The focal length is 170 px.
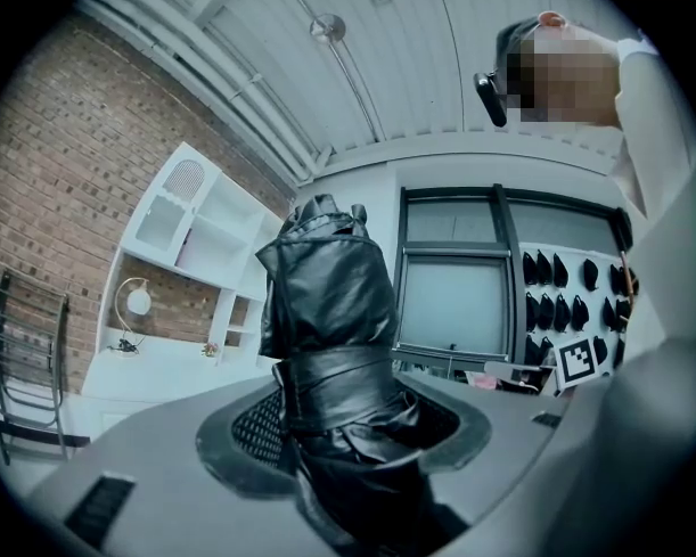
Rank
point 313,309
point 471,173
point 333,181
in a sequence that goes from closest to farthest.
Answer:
point 313,309 < point 471,173 < point 333,181

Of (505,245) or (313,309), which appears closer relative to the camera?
(313,309)

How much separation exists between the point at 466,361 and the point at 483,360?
12.9 centimetres

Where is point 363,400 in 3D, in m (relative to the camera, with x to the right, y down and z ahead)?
(0.008, 0.062, 0.076)

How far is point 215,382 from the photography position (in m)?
0.689

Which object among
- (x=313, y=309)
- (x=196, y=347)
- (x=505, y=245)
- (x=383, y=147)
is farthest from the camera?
(x=383, y=147)

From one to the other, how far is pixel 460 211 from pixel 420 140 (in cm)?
81.9

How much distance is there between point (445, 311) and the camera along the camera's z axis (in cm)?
126.1

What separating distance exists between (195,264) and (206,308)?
1.158 ft

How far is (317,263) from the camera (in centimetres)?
9.3

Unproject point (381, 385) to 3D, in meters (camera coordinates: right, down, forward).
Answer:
(0.018, 0.058, 0.084)

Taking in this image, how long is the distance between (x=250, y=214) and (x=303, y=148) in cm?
78.0

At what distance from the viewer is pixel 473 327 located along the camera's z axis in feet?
3.705

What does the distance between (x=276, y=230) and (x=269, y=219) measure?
0.600ft

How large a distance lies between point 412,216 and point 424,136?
85.0 centimetres

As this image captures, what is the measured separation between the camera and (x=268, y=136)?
1189 millimetres

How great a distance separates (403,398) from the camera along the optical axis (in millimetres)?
84

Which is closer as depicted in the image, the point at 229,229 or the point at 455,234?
the point at 229,229

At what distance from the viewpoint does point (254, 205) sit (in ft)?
3.822

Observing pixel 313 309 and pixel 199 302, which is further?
pixel 199 302

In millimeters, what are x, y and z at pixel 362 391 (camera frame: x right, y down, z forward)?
(8, 58, 79)

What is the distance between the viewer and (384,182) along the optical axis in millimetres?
1483

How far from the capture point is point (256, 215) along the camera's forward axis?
121.4 centimetres
